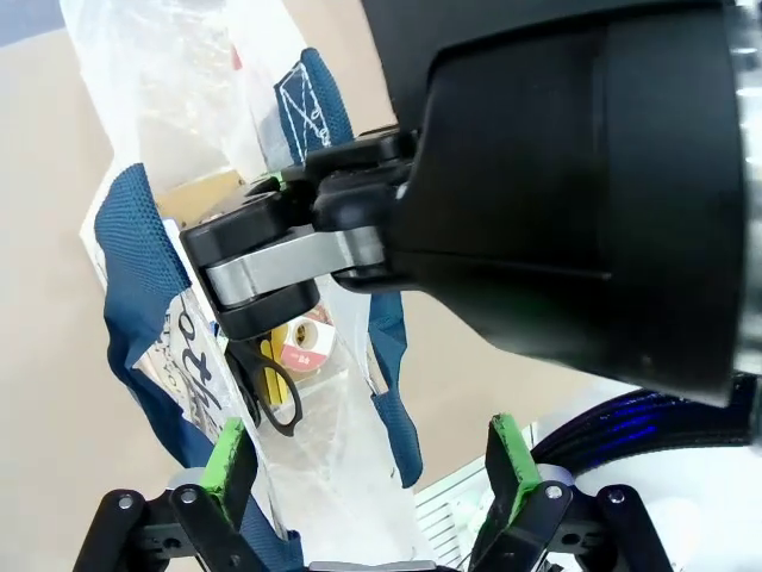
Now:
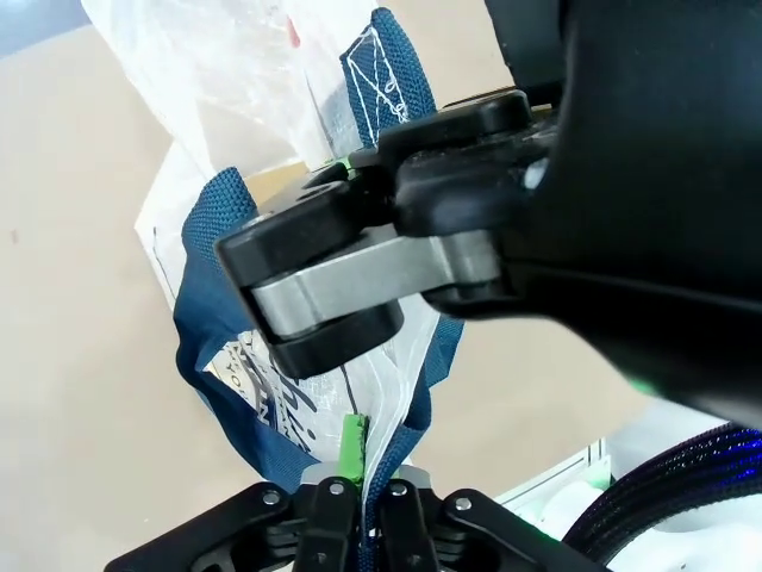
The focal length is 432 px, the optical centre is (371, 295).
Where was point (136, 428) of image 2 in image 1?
[72, 431]
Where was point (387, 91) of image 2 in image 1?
[313, 117]
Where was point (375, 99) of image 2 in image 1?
[303, 124]
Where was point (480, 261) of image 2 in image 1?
[371, 249]
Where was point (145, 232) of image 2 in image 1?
[89, 239]
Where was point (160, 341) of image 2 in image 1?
[95, 345]
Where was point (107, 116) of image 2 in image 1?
[55, 124]
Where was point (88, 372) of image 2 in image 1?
[27, 374]
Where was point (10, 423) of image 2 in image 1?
out of view
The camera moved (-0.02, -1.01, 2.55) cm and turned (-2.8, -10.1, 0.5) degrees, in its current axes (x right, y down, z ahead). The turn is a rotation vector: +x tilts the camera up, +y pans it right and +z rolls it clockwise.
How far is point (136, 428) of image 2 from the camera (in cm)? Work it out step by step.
Same point in image 1: (72, 431)
Lens distortion: too large to triangulate
Depth: about 34.0 cm
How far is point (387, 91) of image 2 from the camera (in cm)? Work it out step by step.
Same point in image 1: (313, 117)
Lens distortion: too large to triangulate
Depth: about 11.6 cm
